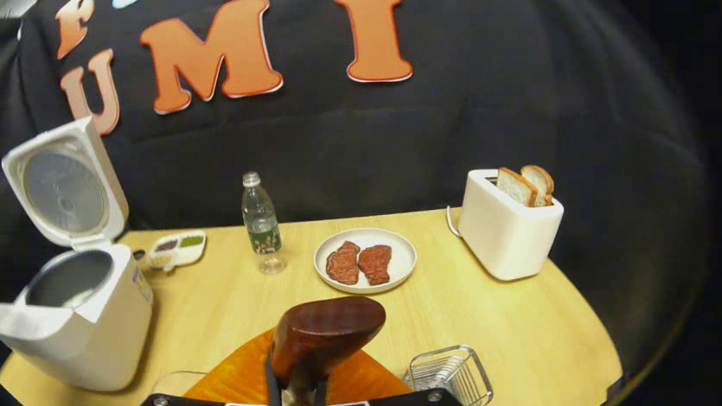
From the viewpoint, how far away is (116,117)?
517mm

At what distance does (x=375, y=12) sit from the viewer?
521mm

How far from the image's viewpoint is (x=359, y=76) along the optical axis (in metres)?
0.60

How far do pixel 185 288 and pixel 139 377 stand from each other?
255mm

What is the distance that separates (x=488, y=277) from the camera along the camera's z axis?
0.47 metres

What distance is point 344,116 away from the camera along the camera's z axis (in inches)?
25.14

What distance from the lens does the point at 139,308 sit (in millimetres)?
308

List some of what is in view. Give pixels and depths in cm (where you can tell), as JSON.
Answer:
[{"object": "wire chopstick holder", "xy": [450, 375]}, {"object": "toaster", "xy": [508, 231], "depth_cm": 41.7}, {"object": "white rice cooker", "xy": [78, 313]}, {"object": "water bottle", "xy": [260, 222]}, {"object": "plate", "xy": [365, 263], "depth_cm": 52.7}, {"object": "pale wooden table", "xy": [498, 320], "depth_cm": 36.9}]

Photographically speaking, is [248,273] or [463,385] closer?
[463,385]

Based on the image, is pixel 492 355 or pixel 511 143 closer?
pixel 492 355

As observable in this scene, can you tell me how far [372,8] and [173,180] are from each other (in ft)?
2.47

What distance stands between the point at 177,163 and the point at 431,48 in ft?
2.49

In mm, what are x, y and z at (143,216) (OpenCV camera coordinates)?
(-676, 48, 672)

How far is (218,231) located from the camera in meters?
0.70

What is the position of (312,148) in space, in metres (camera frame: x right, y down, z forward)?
(-0.116, -0.155, 0.666)

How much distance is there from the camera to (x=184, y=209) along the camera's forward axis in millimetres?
693

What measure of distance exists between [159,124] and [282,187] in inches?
15.55

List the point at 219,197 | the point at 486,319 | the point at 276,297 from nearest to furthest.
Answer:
the point at 486,319 → the point at 276,297 → the point at 219,197
